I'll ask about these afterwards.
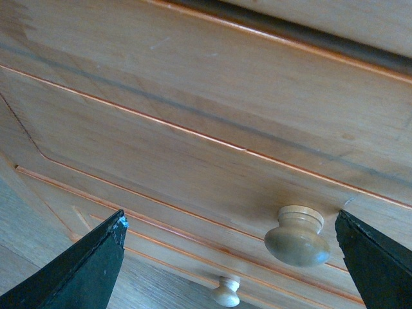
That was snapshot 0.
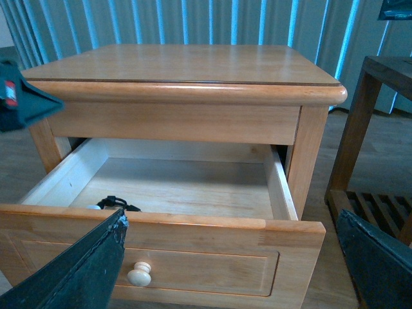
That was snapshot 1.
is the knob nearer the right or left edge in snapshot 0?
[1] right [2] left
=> 1
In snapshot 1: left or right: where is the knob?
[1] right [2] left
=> 2
